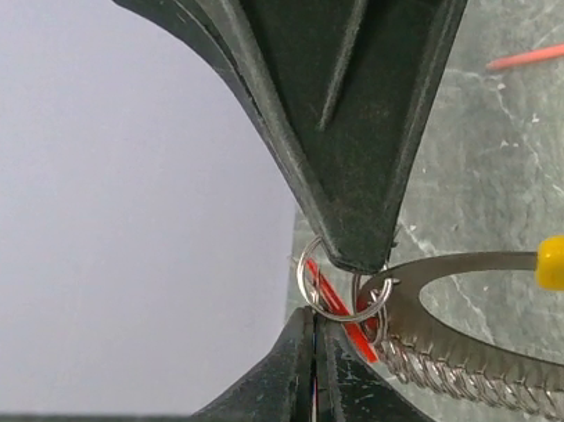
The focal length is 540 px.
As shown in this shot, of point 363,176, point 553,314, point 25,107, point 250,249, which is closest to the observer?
point 363,176

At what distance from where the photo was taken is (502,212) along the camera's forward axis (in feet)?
1.859

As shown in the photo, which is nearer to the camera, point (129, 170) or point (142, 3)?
point (142, 3)

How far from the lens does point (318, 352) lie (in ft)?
0.377

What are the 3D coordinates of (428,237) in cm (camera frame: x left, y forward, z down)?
(-17.7, 64.3, 3.2)

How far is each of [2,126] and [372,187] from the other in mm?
659

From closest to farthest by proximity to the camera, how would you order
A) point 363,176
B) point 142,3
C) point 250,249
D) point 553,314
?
point 363,176 < point 142,3 < point 553,314 < point 250,249

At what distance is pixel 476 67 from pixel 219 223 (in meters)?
0.418

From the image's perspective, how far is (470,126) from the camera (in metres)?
0.647

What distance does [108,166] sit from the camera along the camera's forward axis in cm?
74.5

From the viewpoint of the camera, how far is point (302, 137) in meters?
0.134

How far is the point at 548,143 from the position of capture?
548 millimetres

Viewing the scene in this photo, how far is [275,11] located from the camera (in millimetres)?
141

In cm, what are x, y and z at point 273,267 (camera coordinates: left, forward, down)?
(1.2, 86.6, 9.1)

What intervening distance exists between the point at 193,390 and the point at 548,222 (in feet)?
1.629

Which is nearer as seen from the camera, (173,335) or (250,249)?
(173,335)

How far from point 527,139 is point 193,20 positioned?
503 mm

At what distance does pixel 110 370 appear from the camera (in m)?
0.674

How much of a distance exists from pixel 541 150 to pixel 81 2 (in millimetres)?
629

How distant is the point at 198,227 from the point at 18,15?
351 millimetres

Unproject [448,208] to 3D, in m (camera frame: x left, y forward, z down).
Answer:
(-0.197, 0.633, -0.003)

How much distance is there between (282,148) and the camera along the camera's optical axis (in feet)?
0.443

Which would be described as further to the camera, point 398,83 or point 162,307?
point 162,307
